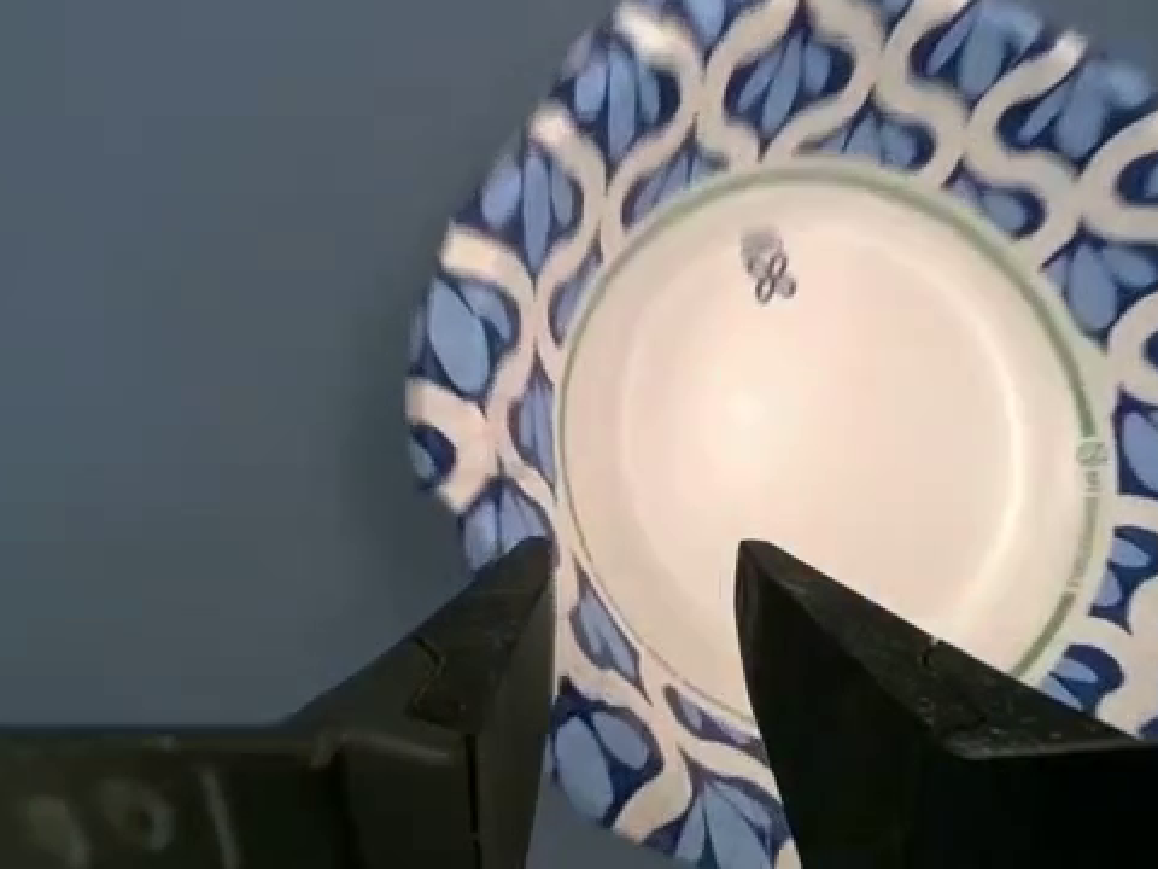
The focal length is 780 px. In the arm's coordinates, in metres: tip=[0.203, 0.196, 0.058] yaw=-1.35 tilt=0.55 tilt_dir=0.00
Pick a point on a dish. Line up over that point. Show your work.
Dish: pixel (860, 312)
Where the gripper would land: (598, 567)
Gap right in the image ≈ 0.060 m
Gap up in the image ≈ 0.057 m
Image right, in the arm's axes = (cos(yaw), sin(yaw)) = (cos(-1.35), sin(-1.35)) = (0.219, -0.976)
Image up, in the arm's axes = (-sin(yaw), cos(yaw)) = (0.976, 0.219)
Move = gap right * image right + gap up * image up = 0.060 * (0.219, -0.976) + 0.057 * (0.976, 0.219) = (0.069, -0.046) m
Target = tip + move = (0.203, 0.196) + (0.069, -0.046) = (0.272, 0.150) m
Length of the move = sqrt(0.069^2 + (-0.046)^2) = 0.083 m
Lined up before the move (within 0.02 m)? 0.083 >= 0.02, so no
